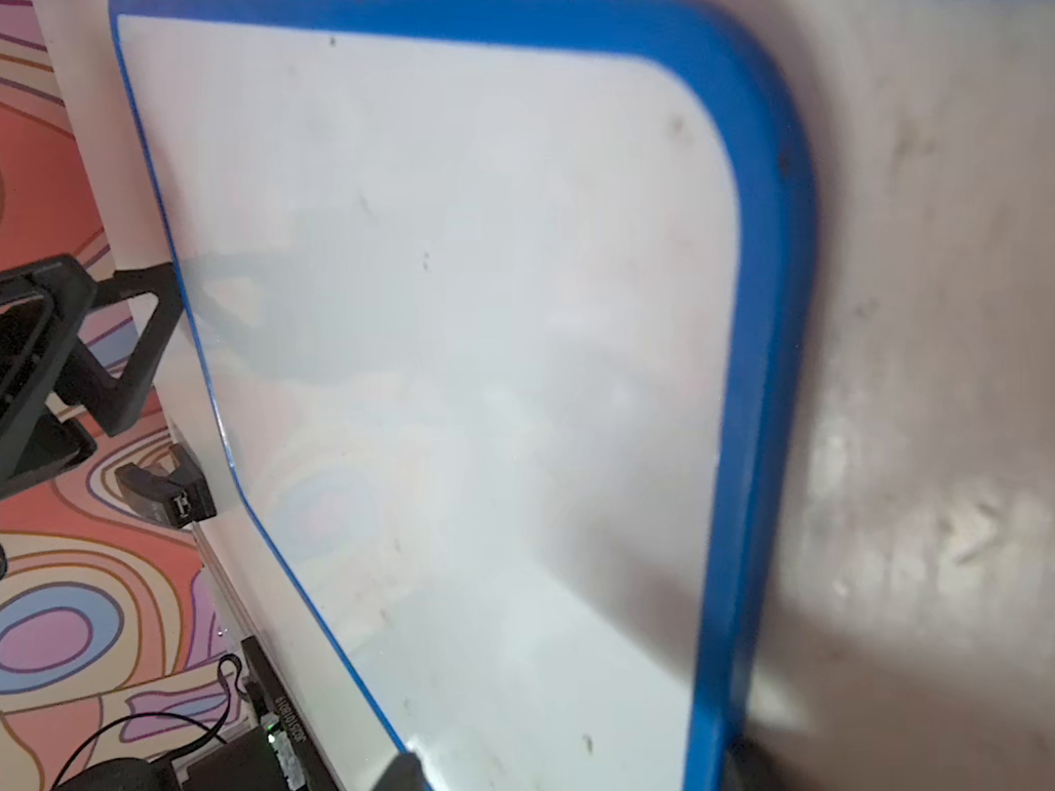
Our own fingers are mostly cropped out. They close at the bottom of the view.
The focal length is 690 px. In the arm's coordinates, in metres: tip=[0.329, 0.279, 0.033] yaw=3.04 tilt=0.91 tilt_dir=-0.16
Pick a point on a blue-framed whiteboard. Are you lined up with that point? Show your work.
Blue-framed whiteboard: at (408, 308)
Spot straight below the gripper: (688, 711)
Gap right in the image ≈ -0.063 m
Gap up in the image ≈ 0.047 m
Image right, in the arm's axes = (cos(yaw), sin(yaw)) = (cos(3.04), sin(3.04)) = (-0.995, 0.101)
Image up, in the arm's axes = (-sin(yaw), cos(yaw)) = (-0.101, -0.995)
Move = gap right · image right + gap up · image up = -0.063 · (-0.995, 0.101) + 0.047 · (-0.101, -0.995) = (0.058, -0.053) m
Target = tip + move = (0.329, 0.279) + (0.058, -0.053) = (0.387, 0.226) m
Length of the move = √(0.058² + (-0.053)²) = 0.079 m
Lined up (within 0.02 m)? 0.079 ≥ 0.02, so no
